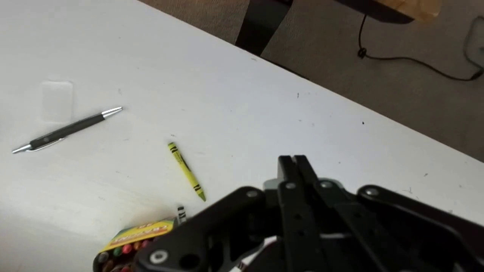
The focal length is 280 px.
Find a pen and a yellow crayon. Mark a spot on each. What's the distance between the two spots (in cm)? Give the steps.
Pen: pixel (56, 136), depth: about 34.9 cm
Yellow crayon: pixel (172, 146), depth: about 37.4 cm
Gap across the image: about 14.0 cm
Depth gap = 37.4 - 34.9 = 2.5 cm
Straight-line distance = sqrt(gap across the image^2 + depth gap^2) = sqrt(14.0^2 + 2.5^2) = 14.2 cm
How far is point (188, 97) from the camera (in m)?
0.389
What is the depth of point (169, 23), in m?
0.392
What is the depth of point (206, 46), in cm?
39.9
